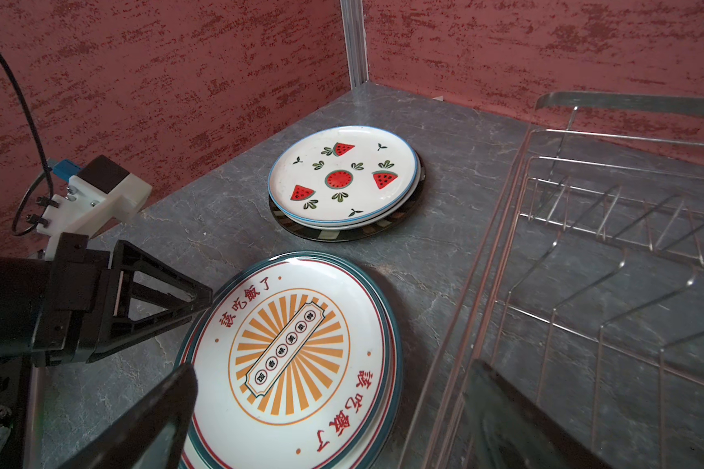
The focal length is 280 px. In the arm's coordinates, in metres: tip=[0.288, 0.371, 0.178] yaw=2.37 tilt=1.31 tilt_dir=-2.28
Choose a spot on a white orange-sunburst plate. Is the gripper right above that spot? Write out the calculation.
White orange-sunburst plate: pixel (319, 405)
Going straight down, the gripper lands at: (365, 457)
Error right in the picture ≈ -0.034 m
Error up in the picture ≈ 0.034 m
Picture right, in the arm's axes = (cos(yaw), sin(yaw)) = (cos(2.37), sin(2.37)) = (-0.717, 0.697)
Picture up, in the arm's axes = (-sin(yaw), cos(yaw)) = (-0.697, -0.717)
Move = error right × picture right + error up × picture up = -0.034 × (-0.717, 0.697) + 0.034 × (-0.697, -0.717) = (0.001, -0.048) m
New position = tip + move = (0.288, 0.371) + (0.001, -0.048) = (0.289, 0.323) m
Length of the move = √(0.001² + (-0.048)²) = 0.048 m
Lined up (within 0.02 m)? 0.048 ≥ 0.02, so no
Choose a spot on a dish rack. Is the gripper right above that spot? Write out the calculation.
Dish rack: pixel (590, 303)
Going straight down, the gripper lands at: (365, 457)
Error right in the picture ≈ 0.209 m
Error up in the picture ≈ 0.098 m
Picture right, in the arm's axes = (cos(yaw), sin(yaw)) = (cos(2.37), sin(2.37)) = (-0.717, 0.697)
Picture up, in the arm's axes = (-sin(yaw), cos(yaw)) = (-0.697, -0.717)
Move = error right × picture right + error up × picture up = 0.209 × (-0.717, 0.697) + 0.098 × (-0.697, -0.717) = (-0.218, 0.075) m
New position = tip + move = (0.288, 0.371) + (-0.218, 0.075) = (0.070, 0.446) m
Length of the move = √((-0.218)² + 0.075²) = 0.231 m
Lined up (within 0.02 m)? 0.231 ≥ 0.02, so no
